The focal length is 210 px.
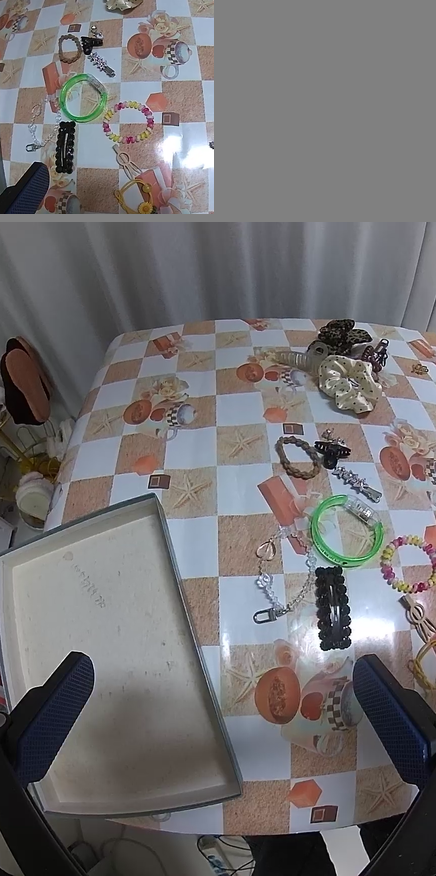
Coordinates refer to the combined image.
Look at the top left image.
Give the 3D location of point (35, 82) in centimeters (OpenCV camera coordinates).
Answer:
(-13.3, -4.3, 37.1)

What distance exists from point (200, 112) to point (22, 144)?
295 millimetres

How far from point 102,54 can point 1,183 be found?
0.933 ft

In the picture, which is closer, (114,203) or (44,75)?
(114,203)

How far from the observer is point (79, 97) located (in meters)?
0.342

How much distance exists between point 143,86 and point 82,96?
9.9 centimetres

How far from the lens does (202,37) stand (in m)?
0.328

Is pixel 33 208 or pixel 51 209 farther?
pixel 51 209

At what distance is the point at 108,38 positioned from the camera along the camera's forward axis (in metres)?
0.366

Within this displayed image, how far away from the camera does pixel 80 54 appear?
1.194 feet

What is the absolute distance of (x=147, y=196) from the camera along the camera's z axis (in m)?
0.275

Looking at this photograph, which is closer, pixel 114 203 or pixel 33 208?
pixel 33 208

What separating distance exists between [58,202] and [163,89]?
0.791 feet

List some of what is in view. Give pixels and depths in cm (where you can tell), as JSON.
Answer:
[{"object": "pastel bead bracelet", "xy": [128, 122]}, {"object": "yellow flower tie", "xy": [134, 198]}, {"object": "clear chain", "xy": [40, 126]}, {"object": "brown braided band", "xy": [69, 48]}, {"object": "green bangle", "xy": [83, 98]}, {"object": "black beaded clip", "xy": [65, 147], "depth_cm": 31.9}]

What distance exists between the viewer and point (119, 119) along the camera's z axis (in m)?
0.317

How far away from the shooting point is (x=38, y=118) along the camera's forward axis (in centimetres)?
34.8

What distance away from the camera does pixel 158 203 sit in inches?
10.58

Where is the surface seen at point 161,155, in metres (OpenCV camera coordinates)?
(0.076, 0.069, 0.288)
